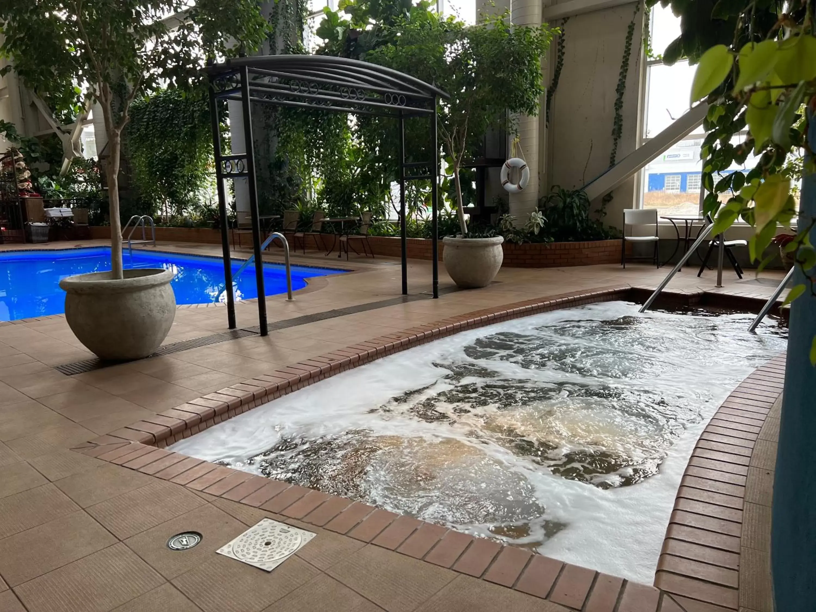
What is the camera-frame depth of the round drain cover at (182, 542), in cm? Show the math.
Edges: (167, 545), (202, 536)
Real size across the line of sight ≈ 11.7 cm
Size in the image = √((202 - 167)² + (545 - 536)²) = 36 px
Focal length ≈ 580 px
Distance = focal length × real size / size in the image = 580 × 11.7 / 36 = 188.5 cm
